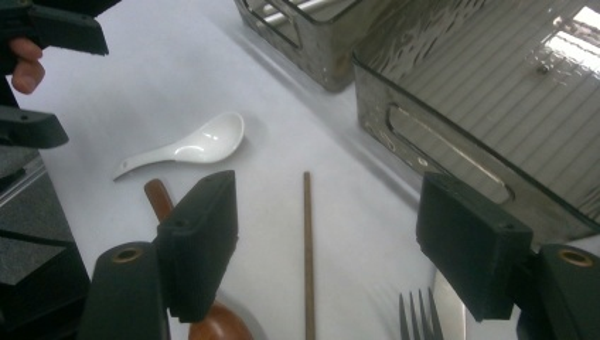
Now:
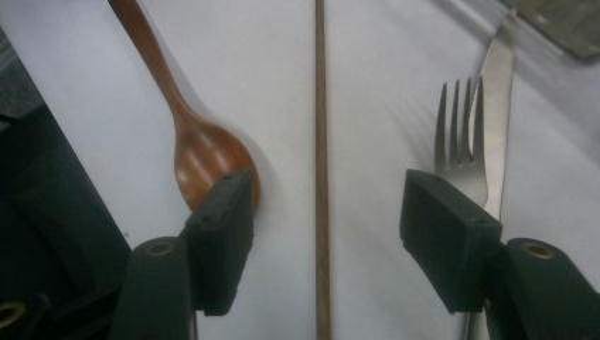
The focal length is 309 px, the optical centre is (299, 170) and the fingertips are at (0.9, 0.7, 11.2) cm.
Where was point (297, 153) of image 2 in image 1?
[290, 330]
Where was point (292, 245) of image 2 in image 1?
out of view
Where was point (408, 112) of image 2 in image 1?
[381, 293]
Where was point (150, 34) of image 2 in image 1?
[169, 204]
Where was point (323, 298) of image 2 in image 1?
out of view
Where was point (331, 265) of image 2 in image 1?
out of view
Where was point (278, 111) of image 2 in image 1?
[274, 289]
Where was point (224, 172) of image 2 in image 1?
out of view
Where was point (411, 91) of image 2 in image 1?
[383, 274]
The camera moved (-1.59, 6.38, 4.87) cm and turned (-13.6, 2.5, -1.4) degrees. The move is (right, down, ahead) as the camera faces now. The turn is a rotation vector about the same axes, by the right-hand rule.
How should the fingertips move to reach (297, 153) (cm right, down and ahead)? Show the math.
Same point in image 1: (290, 330)
Lens distortion: small
Without the rotation = (290, 330) rotated by (13.6, -2.5, 1.4) degrees = (275, 246)
Parallax in y = 246 - 153 = 93 px
Pixels from centre = 246 - 170 = 76 px
Depth = (focal length * move down - pixels from centre * move ahead) / parallax = (309 * 6.38 - 76 * 4.87) / 93 = (1971.42 - 370.12) / 93 = 1601.3 / 93 = 17.2 cm
Right of the camera = (x - centre x) * depth / focal length = (297 - 299) * 17.2 / 309 = -0.1 cm
Down from the camera = (y - centre y) * depth / focal length = (153 - 170) * 17.2 / 309 = -0.9 cm
From the fingertips = (right, down, depth) - fingertips = (-0.1, -0.9, 17.2) - (0.9, 0.7, 11.2) = (-1.0, -1.6, 6.0) cm
Between the fingers? no
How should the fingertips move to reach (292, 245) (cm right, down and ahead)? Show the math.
Same point in image 1: out of view, so can't triangulate
Depth by eye: about 16.2 cm
Right of the camera = (x - centre x) * depth / focal length = (292 - 299) * 16.2 / 309 = -0.4 cm
Down from the camera = (y - centre y) * depth / focal length = (245 - 170) * 16.2 / 309 = 3.9 cm
From the fingertips = (right, down, depth) - fingertips = (-0.4, 3.9, 16.2) - (0.9, 0.7, 11.2) = (-1.3, 3.2, 5.0) cm
Between the fingers? no
